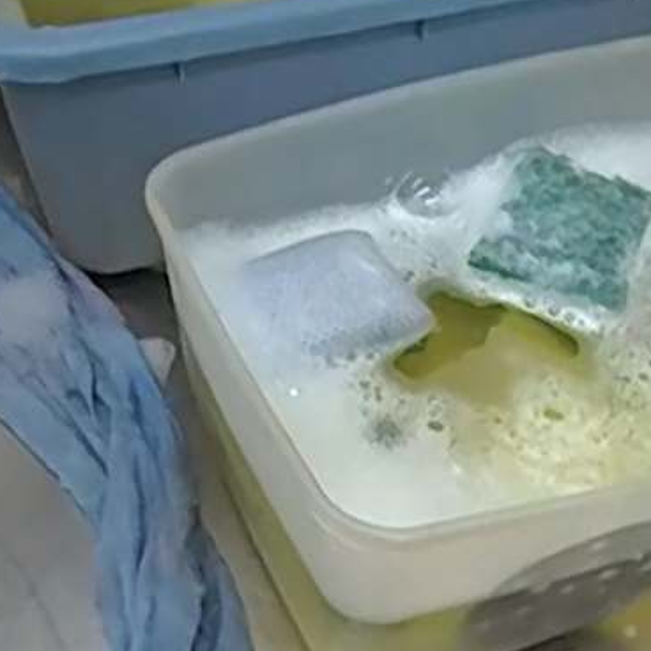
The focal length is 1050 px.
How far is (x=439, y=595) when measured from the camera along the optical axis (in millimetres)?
406

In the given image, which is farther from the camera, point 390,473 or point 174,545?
point 174,545

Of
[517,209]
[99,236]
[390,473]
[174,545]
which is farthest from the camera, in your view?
[99,236]

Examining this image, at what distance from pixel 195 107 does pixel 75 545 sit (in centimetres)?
23.8

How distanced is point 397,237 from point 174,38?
0.162 m

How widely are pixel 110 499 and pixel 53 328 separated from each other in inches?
5.01

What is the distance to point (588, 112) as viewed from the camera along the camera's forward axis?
0.617 metres

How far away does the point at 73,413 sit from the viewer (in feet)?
1.909

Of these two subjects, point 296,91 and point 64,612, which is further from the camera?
point 296,91

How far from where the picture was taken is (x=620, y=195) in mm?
577

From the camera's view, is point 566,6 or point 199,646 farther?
point 566,6

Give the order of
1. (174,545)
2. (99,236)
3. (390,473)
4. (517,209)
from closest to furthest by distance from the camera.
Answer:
(390,473) → (174,545) → (517,209) → (99,236)

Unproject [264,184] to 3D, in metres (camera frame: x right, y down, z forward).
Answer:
(-0.032, -0.073, 0.540)

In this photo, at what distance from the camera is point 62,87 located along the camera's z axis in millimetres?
524

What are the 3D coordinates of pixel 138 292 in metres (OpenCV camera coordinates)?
(-0.118, -0.021, 0.658)

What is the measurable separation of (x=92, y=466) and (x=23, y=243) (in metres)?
0.197

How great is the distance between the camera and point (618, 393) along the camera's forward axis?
50.4 cm

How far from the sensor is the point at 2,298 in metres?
0.630

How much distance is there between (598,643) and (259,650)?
161 millimetres

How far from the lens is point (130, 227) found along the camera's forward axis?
0.631 meters

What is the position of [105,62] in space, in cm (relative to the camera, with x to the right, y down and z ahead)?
(-11.0, -13.1, 51.3)

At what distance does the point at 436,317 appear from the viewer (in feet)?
1.752

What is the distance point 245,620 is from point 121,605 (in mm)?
60
